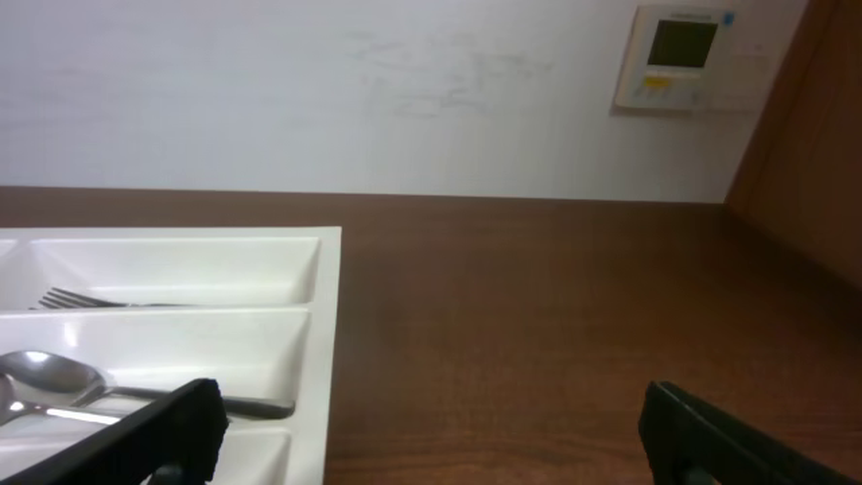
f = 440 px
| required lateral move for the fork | left |
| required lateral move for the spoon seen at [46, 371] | left |
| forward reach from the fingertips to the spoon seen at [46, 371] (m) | 0.153 |
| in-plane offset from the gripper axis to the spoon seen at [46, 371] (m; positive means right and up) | [-0.255, -0.128] |
